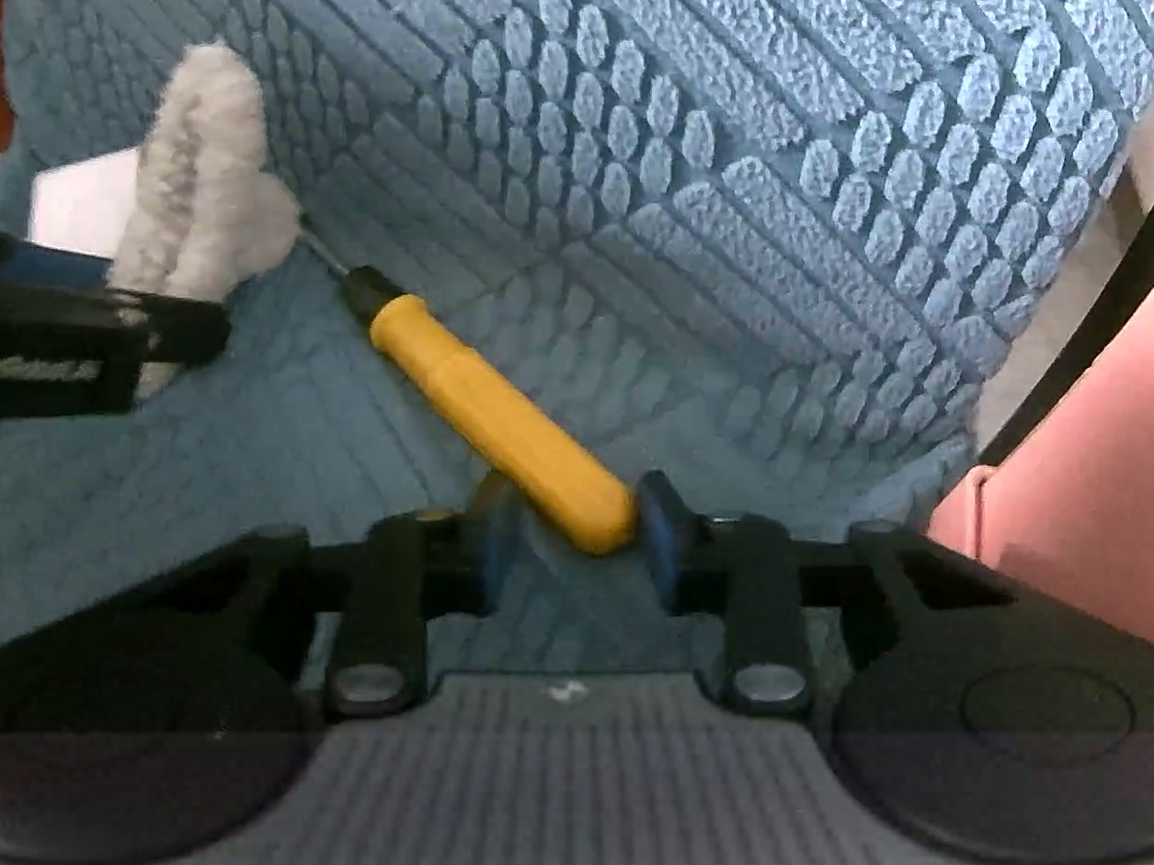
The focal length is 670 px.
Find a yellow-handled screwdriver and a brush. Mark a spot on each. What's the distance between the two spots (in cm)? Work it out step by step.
Yellow-handled screwdriver: at (501, 422), depth ≈ 14.7 cm
Brush: at (207, 187), depth ≈ 15.8 cm
Offset across the image ≈ 10.1 cm
Depth offset = 15.8 − 14.7 = 1.1 cm
Total distance = √(offset across the image² + depth offset²) = √(10.1² + 1.1²) = 10.2 cm
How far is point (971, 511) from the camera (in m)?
0.146
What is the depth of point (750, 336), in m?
0.175
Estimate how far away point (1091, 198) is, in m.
0.119
